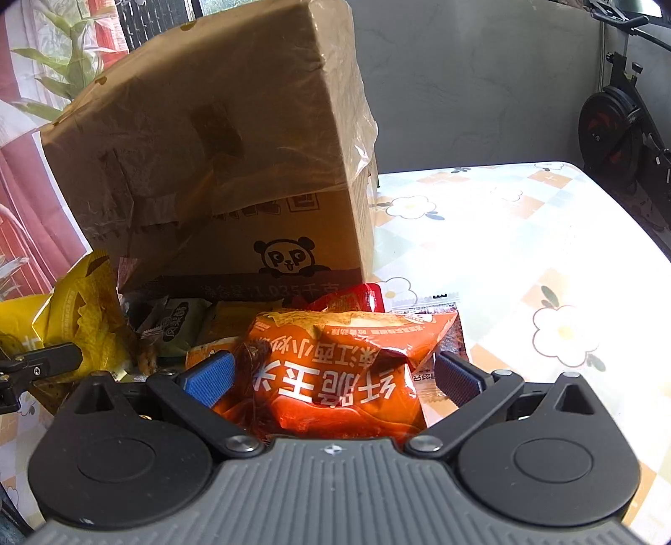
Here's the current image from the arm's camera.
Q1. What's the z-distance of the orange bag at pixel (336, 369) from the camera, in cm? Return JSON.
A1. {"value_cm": 12.1}

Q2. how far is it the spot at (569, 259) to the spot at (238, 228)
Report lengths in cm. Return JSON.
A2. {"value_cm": 28.3}

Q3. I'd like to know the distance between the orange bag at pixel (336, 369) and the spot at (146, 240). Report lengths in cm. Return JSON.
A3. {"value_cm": 20.9}

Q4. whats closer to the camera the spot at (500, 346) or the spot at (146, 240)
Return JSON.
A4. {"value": "spot at (500, 346)"}

